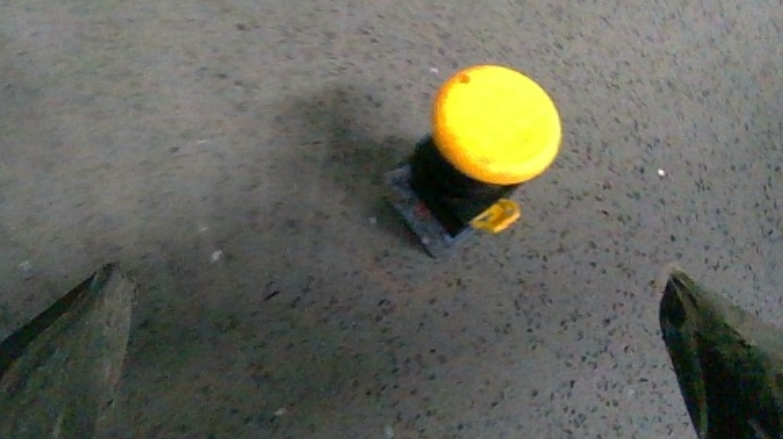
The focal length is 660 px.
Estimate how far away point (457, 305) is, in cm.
22.0
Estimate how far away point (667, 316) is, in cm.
9.8
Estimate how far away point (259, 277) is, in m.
0.22
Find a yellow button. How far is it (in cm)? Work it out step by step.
Location: (497, 122)
Edge pixels: (433, 125), (561, 125)
Size in pixels = 561 − 433 = 128 px
True size ≈ 3.5 cm
Depth = focal length × true size ÷ size in pixels = 660 × 3.5 ÷ 128 = 18.0 cm
